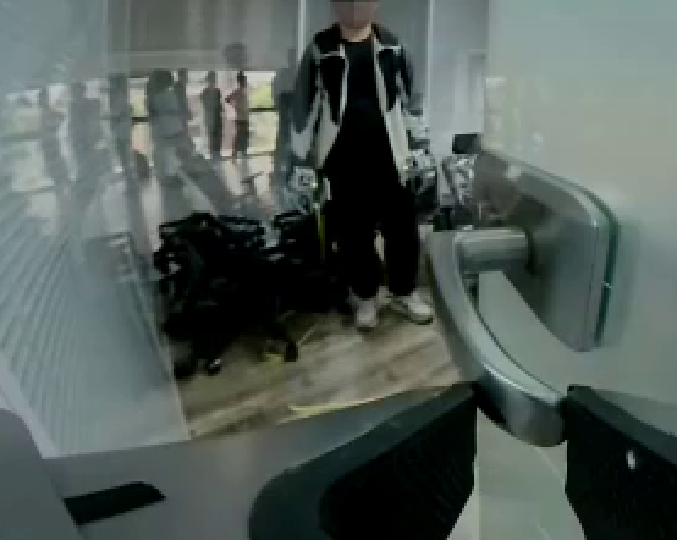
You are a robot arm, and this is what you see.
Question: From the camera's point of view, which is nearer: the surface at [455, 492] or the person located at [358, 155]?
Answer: surface at [455, 492]

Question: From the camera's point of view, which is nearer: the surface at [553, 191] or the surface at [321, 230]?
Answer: surface at [553, 191]

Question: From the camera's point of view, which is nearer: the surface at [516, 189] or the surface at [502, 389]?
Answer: surface at [502, 389]

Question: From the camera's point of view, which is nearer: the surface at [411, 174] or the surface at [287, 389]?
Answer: surface at [287, 389]

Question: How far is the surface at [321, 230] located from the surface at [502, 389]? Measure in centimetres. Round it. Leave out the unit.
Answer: 188

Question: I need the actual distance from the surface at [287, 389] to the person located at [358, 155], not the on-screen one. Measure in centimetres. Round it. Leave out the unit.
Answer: 100

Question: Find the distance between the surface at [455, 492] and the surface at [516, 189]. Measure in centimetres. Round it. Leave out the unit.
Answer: 12

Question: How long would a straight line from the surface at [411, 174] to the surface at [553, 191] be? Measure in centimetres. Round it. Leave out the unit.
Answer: 168

